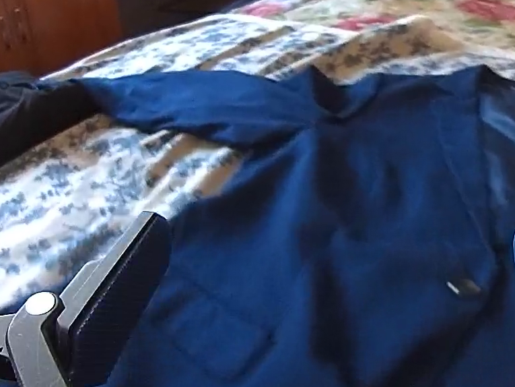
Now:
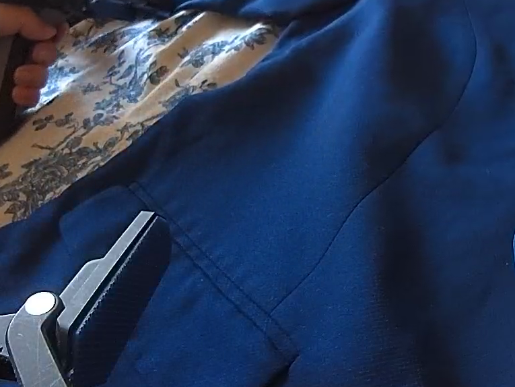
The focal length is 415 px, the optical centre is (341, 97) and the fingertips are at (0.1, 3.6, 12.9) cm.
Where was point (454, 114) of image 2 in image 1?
[357, 214]
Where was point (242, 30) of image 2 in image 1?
[213, 151]
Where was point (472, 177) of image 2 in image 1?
[369, 249]
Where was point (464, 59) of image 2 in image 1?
[366, 178]
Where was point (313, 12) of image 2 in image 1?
[265, 142]
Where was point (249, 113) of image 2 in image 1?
[231, 214]
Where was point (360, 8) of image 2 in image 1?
[298, 141]
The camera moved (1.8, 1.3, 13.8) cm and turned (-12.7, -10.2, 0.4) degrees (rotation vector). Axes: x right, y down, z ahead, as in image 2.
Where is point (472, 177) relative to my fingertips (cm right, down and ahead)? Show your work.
Match in image 1: (369, 249)
Lens distortion: too large to triangulate
Depth by eye ~ 16.0 cm
Right of the camera ~ 5.3 cm
Down from the camera ~ 3.3 cm
Offset = (right, down, depth) - fingertips = (5.3, 3.3, 16.0) - (0.1, 3.6, 12.9) = (5.2, -0.3, 3.1) cm
Between the fingers? no
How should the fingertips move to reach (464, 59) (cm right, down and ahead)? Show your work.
Match in image 1: (366, 178)
Lens distortion: too large to triangulate
Depth by eye ~ 23.4 cm
Right of the camera ~ 7.1 cm
Down from the camera ~ -2.2 cm
Offset = (right, down, depth) - fingertips = (7.1, -2.2, 23.4) - (0.1, 3.6, 12.9) = (7.0, -5.8, 10.5) cm
Between the fingers? no
